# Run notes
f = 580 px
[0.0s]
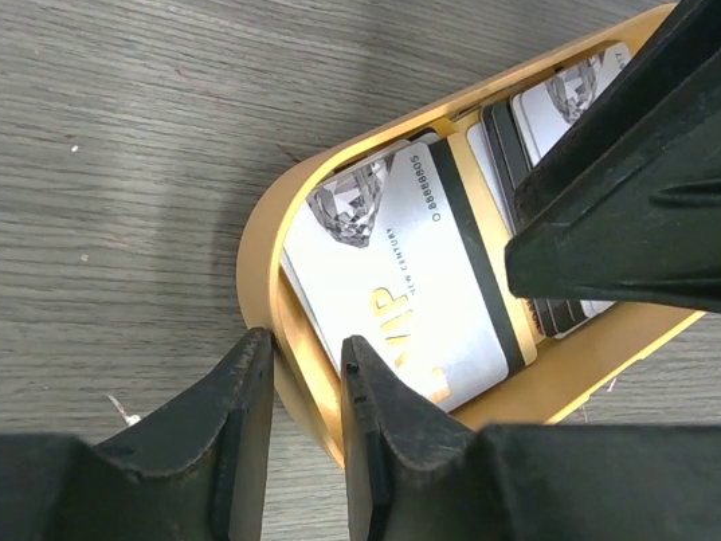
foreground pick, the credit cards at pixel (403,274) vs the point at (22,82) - the point at (22,82)
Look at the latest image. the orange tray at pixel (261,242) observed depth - 15.1 cm
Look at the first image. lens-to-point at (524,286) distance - 13.3 cm
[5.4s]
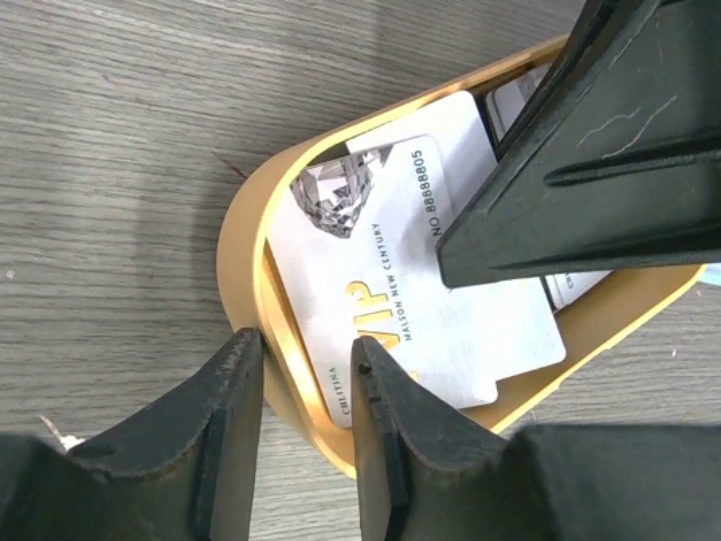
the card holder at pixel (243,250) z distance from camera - 14.2 cm
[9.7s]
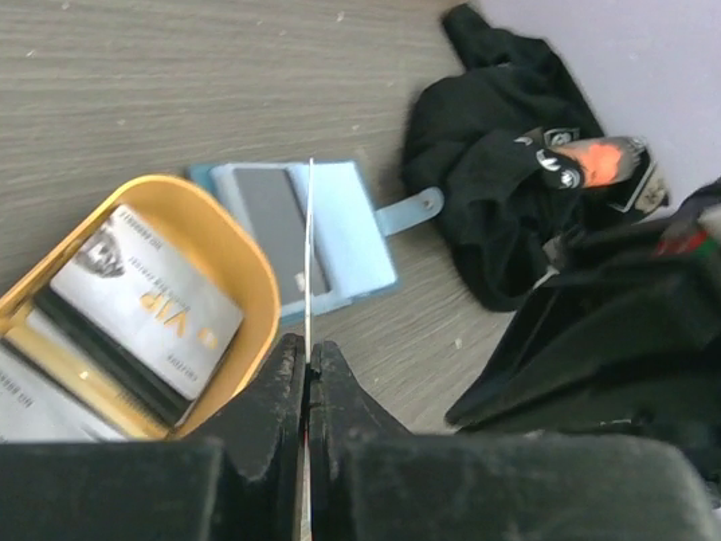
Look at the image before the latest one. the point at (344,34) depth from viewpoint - 19.3 cm
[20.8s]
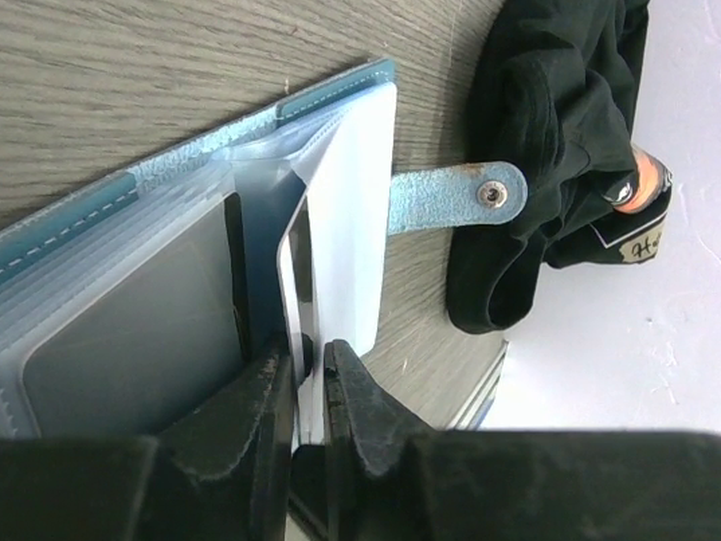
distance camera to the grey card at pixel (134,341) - 9.1 cm
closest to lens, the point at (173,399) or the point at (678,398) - the point at (173,399)
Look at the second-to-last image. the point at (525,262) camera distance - 54.2 cm
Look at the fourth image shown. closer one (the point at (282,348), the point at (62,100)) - the point at (62,100)
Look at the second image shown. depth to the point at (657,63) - 13.1 cm
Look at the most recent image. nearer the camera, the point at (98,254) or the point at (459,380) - the point at (98,254)
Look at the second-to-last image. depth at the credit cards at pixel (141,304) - 26.4 cm
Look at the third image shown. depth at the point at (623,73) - 72.0 cm
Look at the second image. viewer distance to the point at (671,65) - 13.1 cm
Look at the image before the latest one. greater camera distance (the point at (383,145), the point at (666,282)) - the point at (383,145)
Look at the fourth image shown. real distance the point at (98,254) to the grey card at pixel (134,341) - 1.5 cm
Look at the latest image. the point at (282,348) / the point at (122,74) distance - 6.5 cm
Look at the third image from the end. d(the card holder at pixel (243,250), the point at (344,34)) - 9.2 cm
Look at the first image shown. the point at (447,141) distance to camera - 19.4 cm
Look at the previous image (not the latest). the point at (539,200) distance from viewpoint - 57.5 cm
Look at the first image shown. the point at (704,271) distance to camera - 11.9 cm
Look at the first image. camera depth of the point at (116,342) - 16.1 cm
